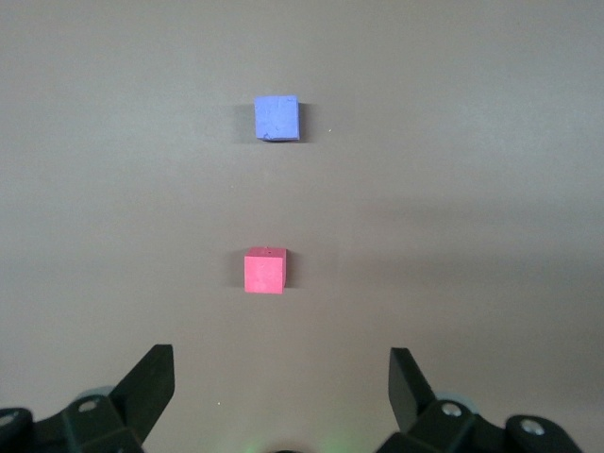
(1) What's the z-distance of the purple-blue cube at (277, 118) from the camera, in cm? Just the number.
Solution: 52.9
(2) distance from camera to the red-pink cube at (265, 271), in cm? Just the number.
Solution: 57.0
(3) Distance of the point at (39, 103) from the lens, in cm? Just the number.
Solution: 59.0
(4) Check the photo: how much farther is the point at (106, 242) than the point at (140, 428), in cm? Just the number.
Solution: 50.5
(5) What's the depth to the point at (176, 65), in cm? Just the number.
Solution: 57.4
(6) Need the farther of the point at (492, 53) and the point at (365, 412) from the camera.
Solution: point at (365, 412)
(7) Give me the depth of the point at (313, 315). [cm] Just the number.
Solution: 64.1
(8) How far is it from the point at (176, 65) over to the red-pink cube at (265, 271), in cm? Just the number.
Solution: 35.4
